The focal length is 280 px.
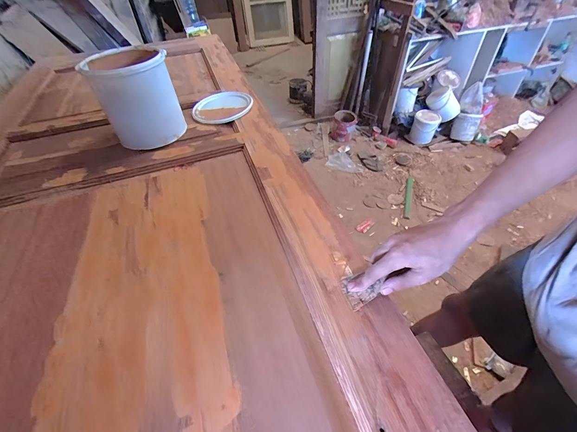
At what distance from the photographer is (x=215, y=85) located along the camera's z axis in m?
1.090

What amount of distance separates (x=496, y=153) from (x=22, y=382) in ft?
8.904

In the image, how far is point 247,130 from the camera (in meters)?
0.749

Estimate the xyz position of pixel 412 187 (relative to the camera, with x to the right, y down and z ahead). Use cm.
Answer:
(84.1, -19.3, 190.7)

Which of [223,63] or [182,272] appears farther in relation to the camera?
[223,63]

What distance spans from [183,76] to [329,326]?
3.679 feet

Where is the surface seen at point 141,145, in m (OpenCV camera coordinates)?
(-0.413, -0.197, 0.788)

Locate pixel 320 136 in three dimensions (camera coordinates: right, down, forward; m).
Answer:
(0.281, -0.698, 2.455)

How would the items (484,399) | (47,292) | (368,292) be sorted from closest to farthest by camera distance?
(368,292) < (47,292) < (484,399)

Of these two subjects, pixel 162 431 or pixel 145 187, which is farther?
pixel 145 187

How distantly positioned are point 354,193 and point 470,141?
3.887 feet

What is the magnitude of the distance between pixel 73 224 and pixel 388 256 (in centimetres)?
57.3

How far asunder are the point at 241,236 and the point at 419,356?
0.319m

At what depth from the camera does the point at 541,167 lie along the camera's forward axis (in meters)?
0.324

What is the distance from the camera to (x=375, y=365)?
335 mm

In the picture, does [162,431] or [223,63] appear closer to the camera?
[162,431]

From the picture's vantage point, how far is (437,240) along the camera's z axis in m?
0.354

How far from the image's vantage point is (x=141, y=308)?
410 millimetres

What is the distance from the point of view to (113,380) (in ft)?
1.141

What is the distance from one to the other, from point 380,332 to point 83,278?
0.462 m

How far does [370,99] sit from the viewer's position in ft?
7.914

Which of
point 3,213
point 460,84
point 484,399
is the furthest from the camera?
point 460,84

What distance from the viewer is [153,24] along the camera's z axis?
2.134 m
